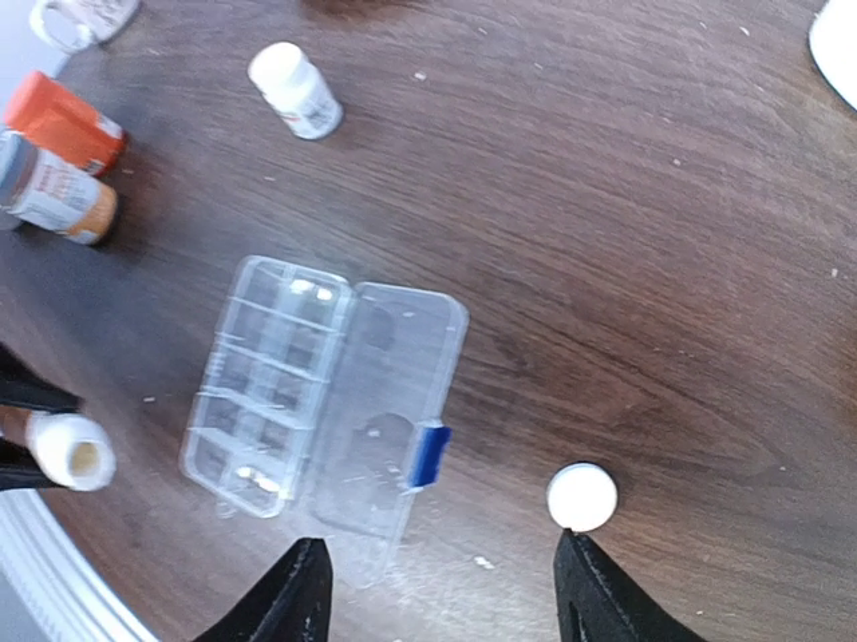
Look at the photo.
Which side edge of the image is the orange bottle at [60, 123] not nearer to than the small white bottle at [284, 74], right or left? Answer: right
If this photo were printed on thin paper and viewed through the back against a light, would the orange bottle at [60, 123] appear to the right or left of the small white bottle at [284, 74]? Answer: right
